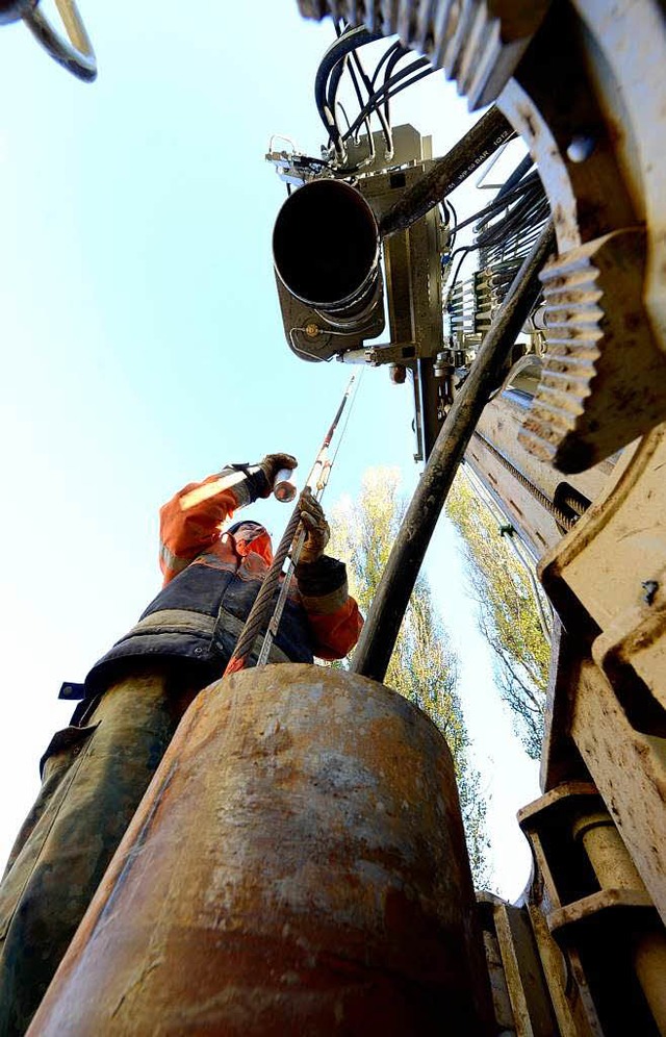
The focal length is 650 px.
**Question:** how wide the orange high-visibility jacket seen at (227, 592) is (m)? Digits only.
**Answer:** 0.52

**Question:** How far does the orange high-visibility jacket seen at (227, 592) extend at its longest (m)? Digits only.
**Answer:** 0.82

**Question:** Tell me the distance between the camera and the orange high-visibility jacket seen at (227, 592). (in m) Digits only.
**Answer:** 1.60

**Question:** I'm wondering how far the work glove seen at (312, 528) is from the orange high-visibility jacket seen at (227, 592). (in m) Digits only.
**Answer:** 0.29

